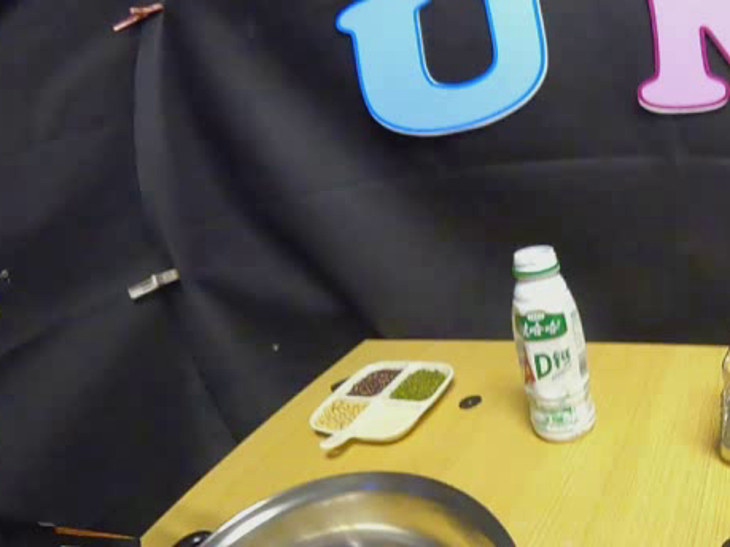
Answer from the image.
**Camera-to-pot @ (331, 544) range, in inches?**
13.7

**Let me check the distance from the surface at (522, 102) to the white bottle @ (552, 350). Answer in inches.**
17.2

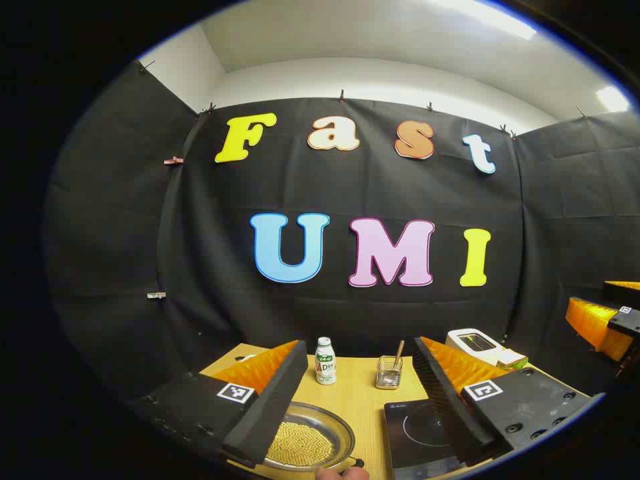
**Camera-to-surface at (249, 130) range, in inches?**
35.4

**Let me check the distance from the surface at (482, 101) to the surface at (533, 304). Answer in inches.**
57.2

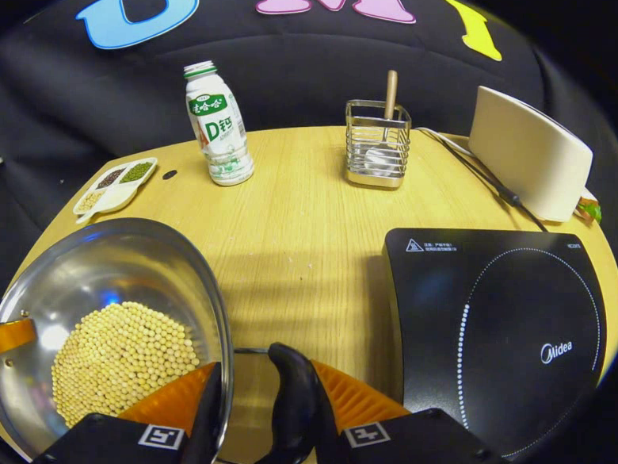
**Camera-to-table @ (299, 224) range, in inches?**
11.0

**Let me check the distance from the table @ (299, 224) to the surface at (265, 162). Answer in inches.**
6.8

